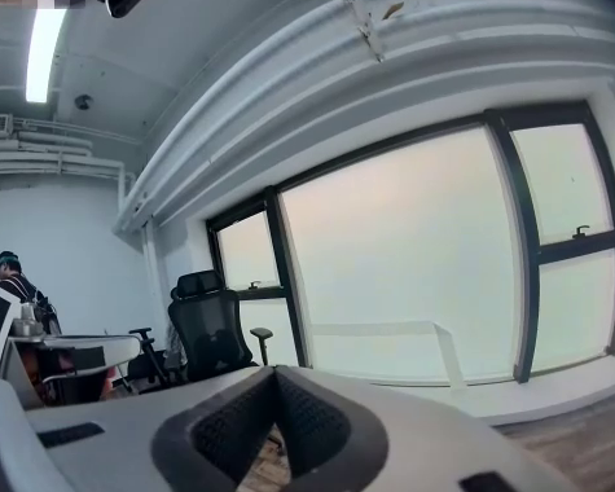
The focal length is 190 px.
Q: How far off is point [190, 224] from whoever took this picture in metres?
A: Approximately 1.94 meters.
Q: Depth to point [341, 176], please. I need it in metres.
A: Approximately 1.50 meters.
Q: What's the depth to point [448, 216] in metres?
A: Approximately 1.18 meters.
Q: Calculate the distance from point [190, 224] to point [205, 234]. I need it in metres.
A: Approximately 0.21 meters.
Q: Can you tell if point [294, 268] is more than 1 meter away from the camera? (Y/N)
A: Y.
